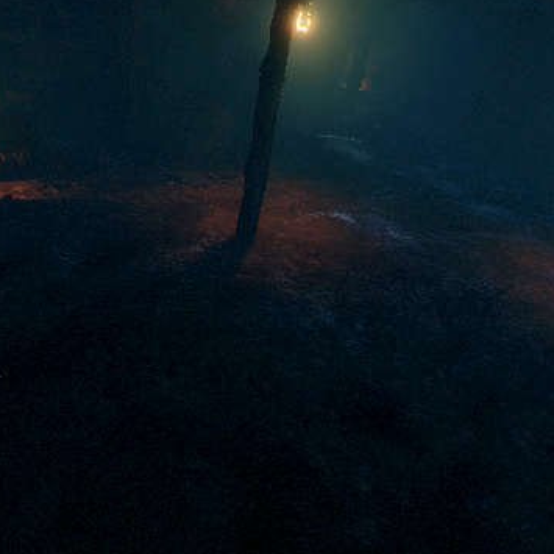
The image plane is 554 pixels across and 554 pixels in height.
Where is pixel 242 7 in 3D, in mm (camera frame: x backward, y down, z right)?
(-13522, -6953, -986)

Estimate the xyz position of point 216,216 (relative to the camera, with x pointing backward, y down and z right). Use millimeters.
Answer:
(-10799, -1289, -1360)

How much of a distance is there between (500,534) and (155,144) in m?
12.5

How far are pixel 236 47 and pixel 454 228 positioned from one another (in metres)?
8.76

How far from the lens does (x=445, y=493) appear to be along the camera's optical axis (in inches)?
213

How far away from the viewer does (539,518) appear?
5344 millimetres

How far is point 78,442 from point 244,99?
544 inches

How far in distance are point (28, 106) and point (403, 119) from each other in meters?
16.2

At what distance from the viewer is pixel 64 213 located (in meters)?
9.46

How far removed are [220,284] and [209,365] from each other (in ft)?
6.91

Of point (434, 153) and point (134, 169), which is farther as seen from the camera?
point (434, 153)

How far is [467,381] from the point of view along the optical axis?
7269 mm

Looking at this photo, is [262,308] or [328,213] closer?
[262,308]

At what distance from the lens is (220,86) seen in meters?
15.5

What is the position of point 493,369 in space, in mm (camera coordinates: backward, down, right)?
(-7586, 1351, 3054)

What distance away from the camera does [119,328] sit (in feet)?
21.7

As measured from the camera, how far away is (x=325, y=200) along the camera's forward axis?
12717mm

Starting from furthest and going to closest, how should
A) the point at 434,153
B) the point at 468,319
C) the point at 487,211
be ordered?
the point at 434,153
the point at 487,211
the point at 468,319

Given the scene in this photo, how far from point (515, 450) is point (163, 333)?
14.9ft

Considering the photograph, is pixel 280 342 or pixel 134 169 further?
pixel 134 169

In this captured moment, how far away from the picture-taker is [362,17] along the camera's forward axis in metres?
20.5

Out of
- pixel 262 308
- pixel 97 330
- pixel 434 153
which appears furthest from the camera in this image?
pixel 434 153

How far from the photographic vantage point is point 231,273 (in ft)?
28.6
